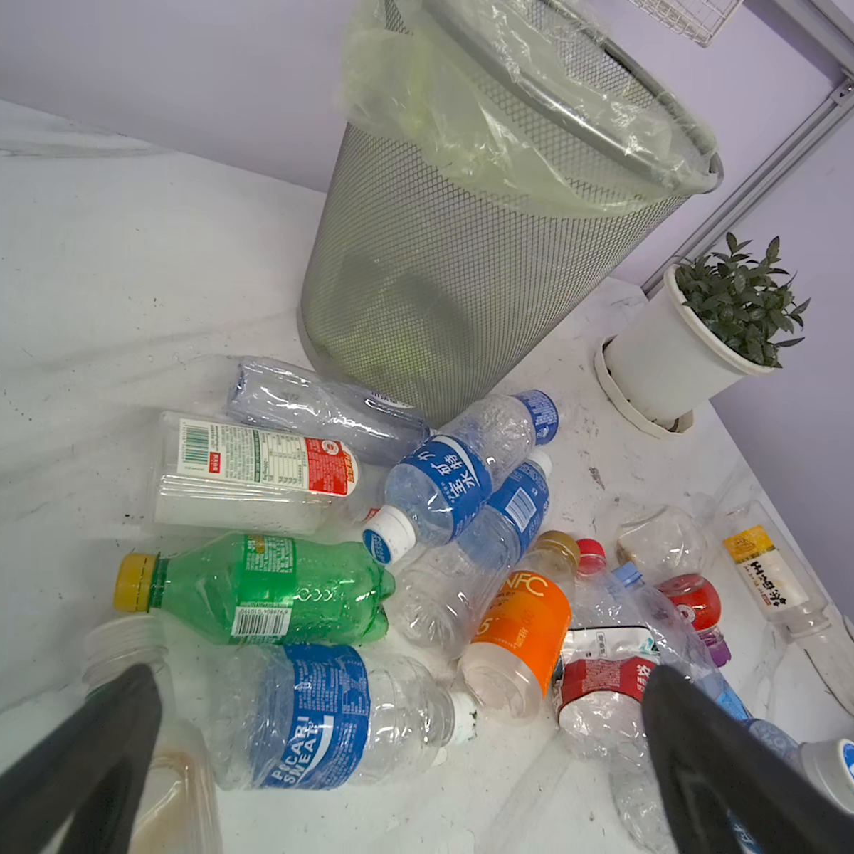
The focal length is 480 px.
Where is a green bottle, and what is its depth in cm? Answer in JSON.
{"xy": [267, 587], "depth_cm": 27.6}
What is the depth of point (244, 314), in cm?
45.4
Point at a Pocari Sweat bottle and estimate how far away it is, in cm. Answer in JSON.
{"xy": [319, 717], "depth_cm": 25.1}
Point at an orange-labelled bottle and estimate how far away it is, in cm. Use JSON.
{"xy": [522, 628], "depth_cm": 33.2}
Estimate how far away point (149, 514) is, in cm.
32.7
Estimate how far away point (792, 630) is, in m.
0.534
